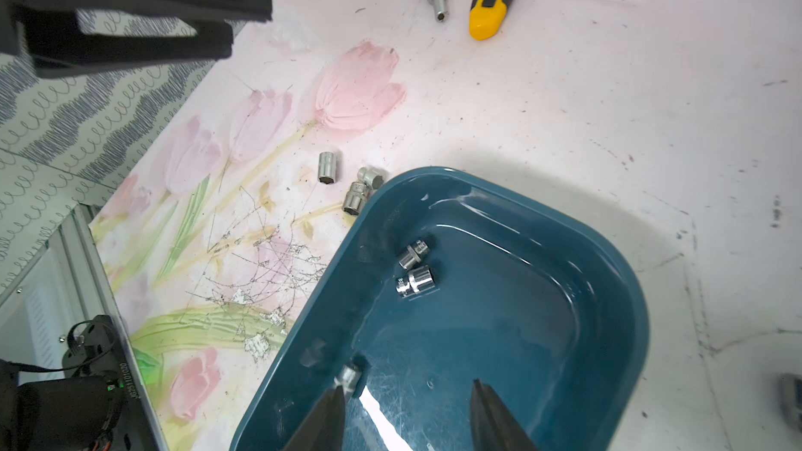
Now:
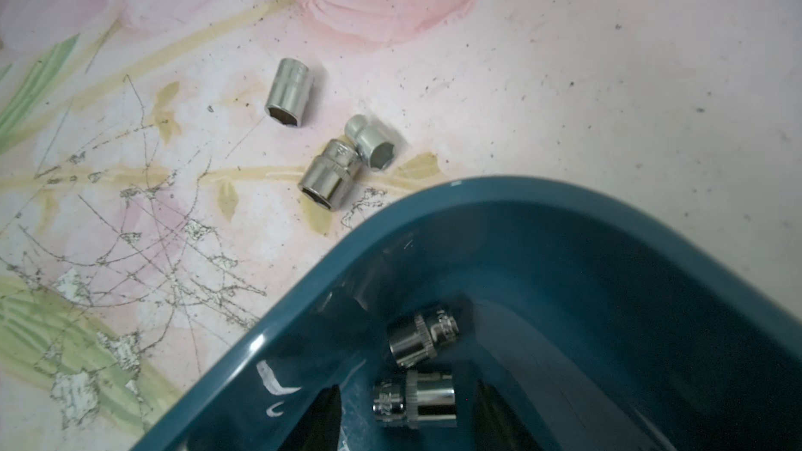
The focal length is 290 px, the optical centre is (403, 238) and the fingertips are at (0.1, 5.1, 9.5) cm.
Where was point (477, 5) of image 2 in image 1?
[408, 95]
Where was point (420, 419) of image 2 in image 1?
[420, 292]
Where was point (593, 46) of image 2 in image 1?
[468, 97]
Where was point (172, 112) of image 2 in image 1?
[269, 197]
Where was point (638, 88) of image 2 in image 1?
[493, 111]
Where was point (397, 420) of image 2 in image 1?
[409, 294]
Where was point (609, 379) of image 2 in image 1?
[501, 247]
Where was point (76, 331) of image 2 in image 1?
[249, 317]
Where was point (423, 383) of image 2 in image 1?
[415, 272]
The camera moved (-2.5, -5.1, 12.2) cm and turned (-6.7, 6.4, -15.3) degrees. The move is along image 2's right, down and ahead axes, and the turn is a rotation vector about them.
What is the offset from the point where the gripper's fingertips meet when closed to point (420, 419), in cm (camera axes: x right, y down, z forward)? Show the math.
Match in image 1: (420, 292)
Lens distortion: small
With the camera's turn undone = (420, 292) rotated by (6.7, -6.4, 15.3) degrees = (378, 256)
Parallax in y = 256 − 419 = -163 px
Pixels from centre = 256 − 238 = 18 px
Depth = (focal length × move down − pixels from centre × move ahead) ÷ parallax = (290 × (-5.1) − 18 × 12.2) ÷ (-163) = (-1479 − 219.6) ÷ (-163) = -1698.6 ÷ (-163) = 10.4 cm
Right of the camera ≈ 0.6 cm
Down from the camera ≈ 6.1 cm
From the fingertips = (right, down, depth) − fingertips = (0.6, 6.1, 10.4) − (0.1, 5.1, 9.5) = (0.5, 1.0, 0.9) cm
Is that point where the fingertips would close? maybe
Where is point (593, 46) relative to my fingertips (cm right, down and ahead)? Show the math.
Match in image 1: (468, 97)
Lens distortion: small
With the camera's turn undone = (468, 97) rotated by (6.7, -6.4, 15.3) degrees = (478, 77)
Parallax in x = 478 − 593 = -115 px
Pixels from centre = 478 − 403 = 75 px
Depth = (focal length × move right − pixels from centre × move ahead) ÷ parallax = (290 × (-2.5) − 75 × 12.2) ÷ (-115) = (-725 − 915) ÷ (-115) = -1640 ÷ (-115) = 14.3 cm
Right of the camera ≈ 9.4 cm
Down from the camera ≈ -8.9 cm
From the fingertips = (right, down, depth) − fingertips = (9.4, -8.9, 14.3) − (0.1, 5.1, 9.5) = (9.3, -14.0, 4.8) cm
Is that point where the fingertips would close? no
